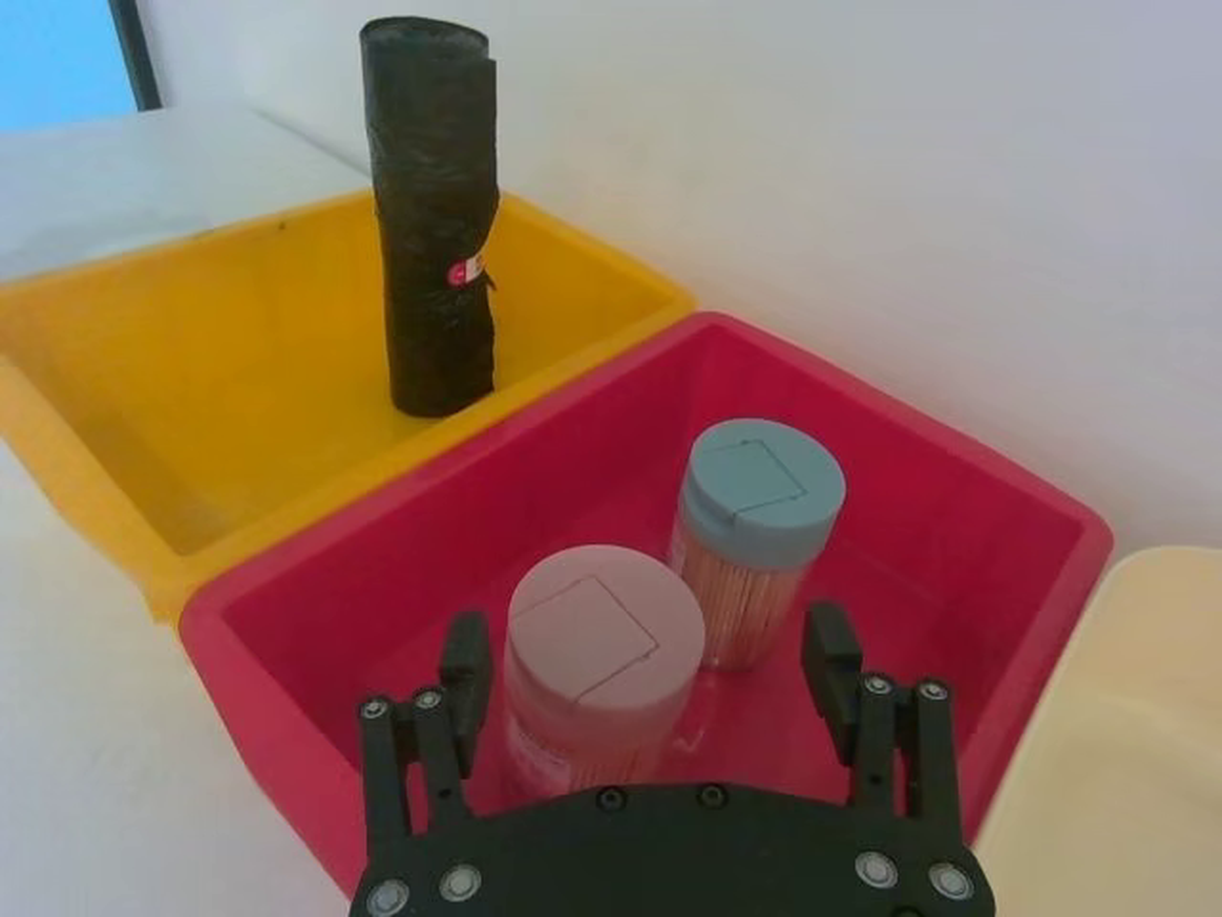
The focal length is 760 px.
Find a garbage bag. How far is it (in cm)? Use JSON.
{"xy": [430, 71], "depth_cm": 25.6}
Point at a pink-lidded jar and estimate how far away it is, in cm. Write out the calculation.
Position in the image: (604, 644)
Edges: (505, 671), (695, 671)
Size in pixels = 695 − 505 = 190 px
True size ≈ 4.6 cm
Distance from the camera = focal length × true size ÷ size in pixels = 760 × 4.6 ÷ 190 = 18.4 cm
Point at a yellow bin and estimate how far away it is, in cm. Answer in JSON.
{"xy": [197, 402], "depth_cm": 35.2}
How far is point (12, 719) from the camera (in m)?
0.236
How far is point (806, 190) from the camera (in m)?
0.353
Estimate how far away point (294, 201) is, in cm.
51.4
